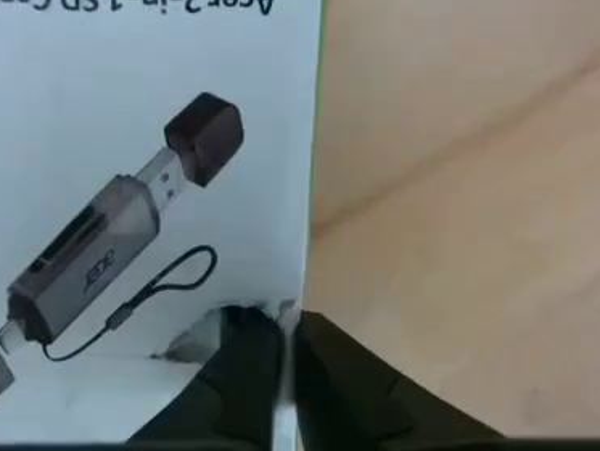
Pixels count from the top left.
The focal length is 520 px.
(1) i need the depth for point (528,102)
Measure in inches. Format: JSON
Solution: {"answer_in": 5.0}
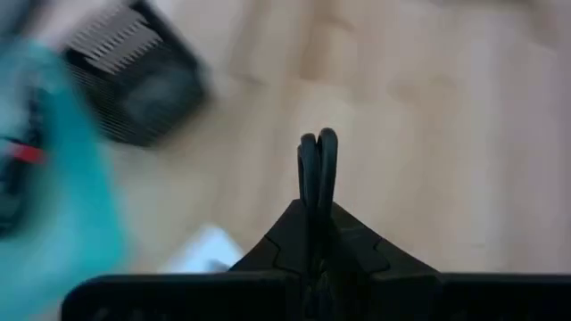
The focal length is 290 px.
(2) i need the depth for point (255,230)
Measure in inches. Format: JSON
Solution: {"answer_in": 9.4}
